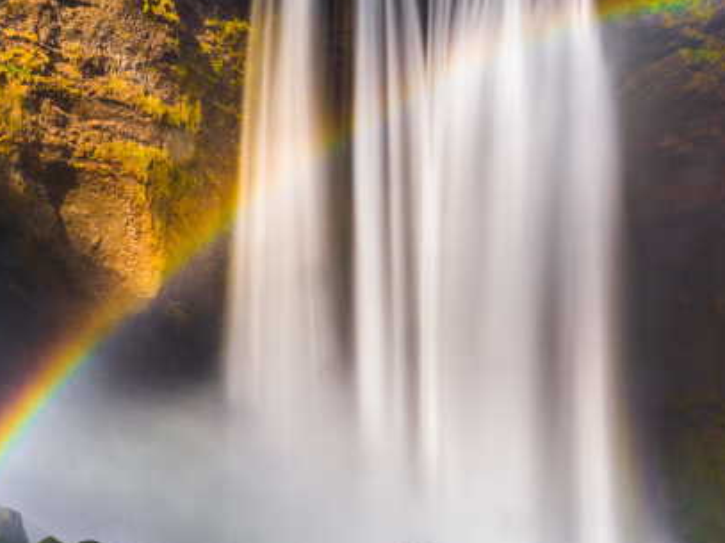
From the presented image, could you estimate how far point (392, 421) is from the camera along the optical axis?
171 ft

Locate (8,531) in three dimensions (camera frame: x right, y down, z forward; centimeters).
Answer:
(-1221, 899, 4472)

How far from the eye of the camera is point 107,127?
49398mm

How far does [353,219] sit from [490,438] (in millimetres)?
10580

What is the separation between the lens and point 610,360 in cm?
5035

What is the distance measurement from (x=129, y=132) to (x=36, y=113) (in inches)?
141

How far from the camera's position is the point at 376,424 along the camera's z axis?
5248cm

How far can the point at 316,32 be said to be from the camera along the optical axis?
56.2 meters

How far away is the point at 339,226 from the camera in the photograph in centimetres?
5354

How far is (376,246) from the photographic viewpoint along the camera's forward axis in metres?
53.0

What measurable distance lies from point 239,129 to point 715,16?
1967 cm

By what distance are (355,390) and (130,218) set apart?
11333mm

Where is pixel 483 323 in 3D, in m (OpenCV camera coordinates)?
(4.84, 2.07, 51.32)

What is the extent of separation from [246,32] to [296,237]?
9231 millimetres

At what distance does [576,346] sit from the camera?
5071 centimetres

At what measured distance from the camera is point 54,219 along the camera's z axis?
4860cm

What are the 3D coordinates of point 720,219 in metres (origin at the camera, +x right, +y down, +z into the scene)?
(13.17, -1.89, 47.28)

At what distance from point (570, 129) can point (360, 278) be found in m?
10.4
